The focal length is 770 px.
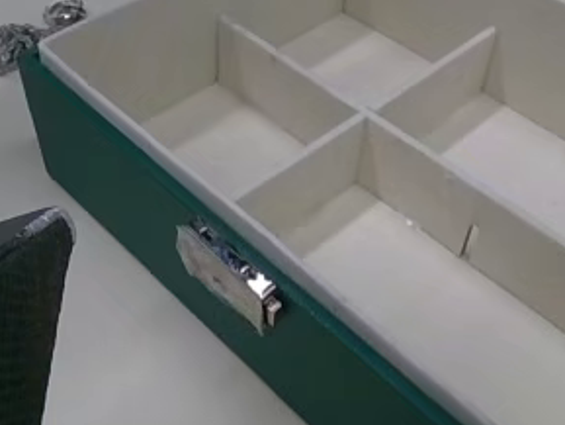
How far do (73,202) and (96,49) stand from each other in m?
0.06

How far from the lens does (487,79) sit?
32.0 cm

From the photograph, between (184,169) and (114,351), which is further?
(114,351)

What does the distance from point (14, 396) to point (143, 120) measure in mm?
233

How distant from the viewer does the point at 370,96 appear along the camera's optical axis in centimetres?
32.5

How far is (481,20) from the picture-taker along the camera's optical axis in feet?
1.01

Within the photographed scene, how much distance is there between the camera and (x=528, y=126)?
1.028 feet

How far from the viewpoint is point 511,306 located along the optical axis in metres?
0.26

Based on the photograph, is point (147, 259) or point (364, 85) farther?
point (364, 85)

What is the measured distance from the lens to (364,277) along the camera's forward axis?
263 millimetres

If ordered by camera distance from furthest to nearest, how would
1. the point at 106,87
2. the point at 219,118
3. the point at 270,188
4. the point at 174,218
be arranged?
the point at 219,118, the point at 106,87, the point at 270,188, the point at 174,218

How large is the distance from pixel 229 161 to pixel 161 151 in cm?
8.1

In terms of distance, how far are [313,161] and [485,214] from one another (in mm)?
59

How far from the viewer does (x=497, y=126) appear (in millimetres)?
313

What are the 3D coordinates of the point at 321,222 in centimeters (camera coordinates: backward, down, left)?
(-27.8, 0.3, -1.4)

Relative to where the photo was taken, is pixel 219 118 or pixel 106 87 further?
pixel 219 118

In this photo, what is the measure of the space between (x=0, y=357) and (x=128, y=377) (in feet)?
0.54

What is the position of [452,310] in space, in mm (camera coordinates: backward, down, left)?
(-254, 32, -56)

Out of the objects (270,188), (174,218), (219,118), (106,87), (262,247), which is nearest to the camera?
(262,247)

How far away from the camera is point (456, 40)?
32.4 centimetres

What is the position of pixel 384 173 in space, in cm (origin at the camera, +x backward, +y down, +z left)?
(-27.6, -1.4, -3.6)

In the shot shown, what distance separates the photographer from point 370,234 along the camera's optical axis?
0.28 m

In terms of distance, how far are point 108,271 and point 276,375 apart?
0.245 feet
